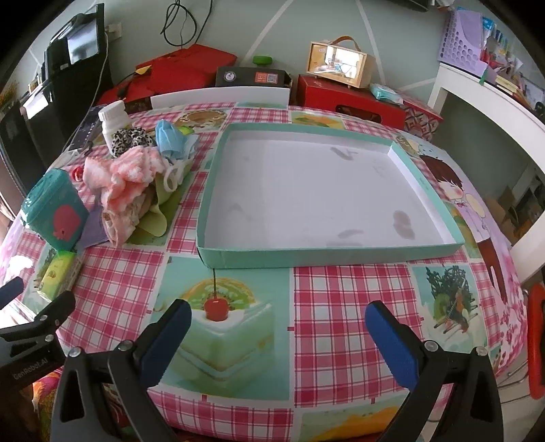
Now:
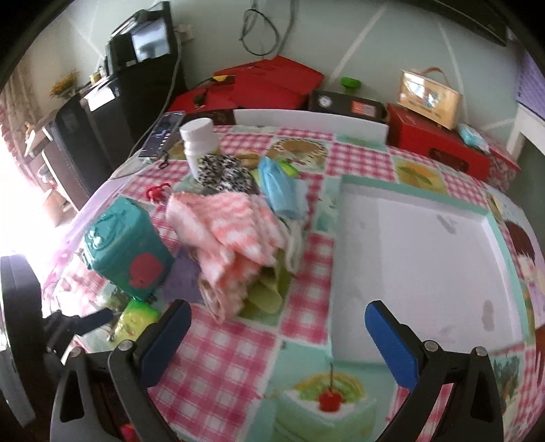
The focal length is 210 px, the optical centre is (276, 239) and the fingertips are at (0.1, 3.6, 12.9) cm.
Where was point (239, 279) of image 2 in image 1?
[128, 202]
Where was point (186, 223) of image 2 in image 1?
[93, 172]
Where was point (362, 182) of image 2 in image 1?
[248, 127]
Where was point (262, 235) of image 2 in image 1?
[146, 165]
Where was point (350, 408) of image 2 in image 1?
[240, 315]
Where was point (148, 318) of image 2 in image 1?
[67, 260]
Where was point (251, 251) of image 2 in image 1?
[132, 172]
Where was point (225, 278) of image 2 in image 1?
[117, 201]
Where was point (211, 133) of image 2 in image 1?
[123, 112]
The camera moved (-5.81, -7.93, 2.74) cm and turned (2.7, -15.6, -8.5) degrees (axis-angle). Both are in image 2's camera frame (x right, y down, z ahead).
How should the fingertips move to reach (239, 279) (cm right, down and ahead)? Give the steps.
Match in image 1: (128, 202)
Lens distortion: too large to triangulate
Depth ≈ 17.2 cm
Right of the camera = (x - centre x) × depth / focal length = (239 - 276) × 17.2 / 210 = -3.0 cm
Down from the camera = (y - centre y) × depth / focal length = (279 - 239) × 17.2 / 210 = 3.3 cm
From the fingertips = (right, down, depth) - fingertips = (-3.0, 3.3, 17.2) - (0.1, 3.6, 12.9) = (-3.1, -0.3, 4.3) cm
Between the fingers? no
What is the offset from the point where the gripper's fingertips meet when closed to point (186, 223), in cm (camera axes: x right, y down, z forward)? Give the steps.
Match in image 1: (93, 172)
Lens distortion: too large to triangulate
Depth ≈ 18.5 cm
Right of the camera ≈ -8.5 cm
Down from the camera ≈ -1.6 cm
From the fingertips = (right, down, depth) - fingertips = (-8.5, -1.6, 18.5) - (0.1, 3.6, 12.9) = (-8.6, -5.2, 5.6) cm
Between the fingers? no
